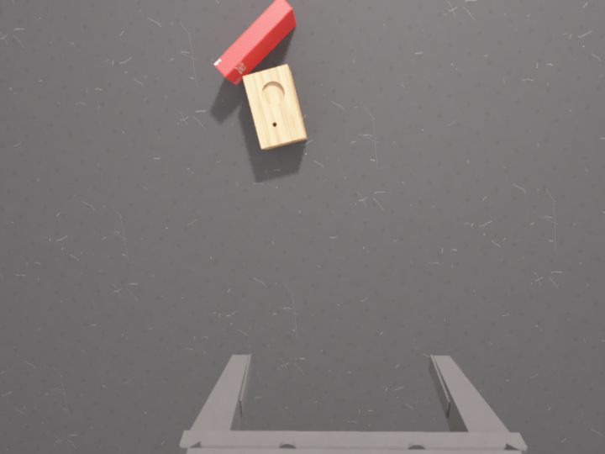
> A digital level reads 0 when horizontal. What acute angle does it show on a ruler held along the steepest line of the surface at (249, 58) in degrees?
About 89°.
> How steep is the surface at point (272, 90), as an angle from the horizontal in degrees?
About 0°.
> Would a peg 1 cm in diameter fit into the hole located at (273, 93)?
Yes.
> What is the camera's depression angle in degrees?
About 80°.
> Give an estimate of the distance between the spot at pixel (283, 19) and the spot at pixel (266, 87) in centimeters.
About 6 cm.
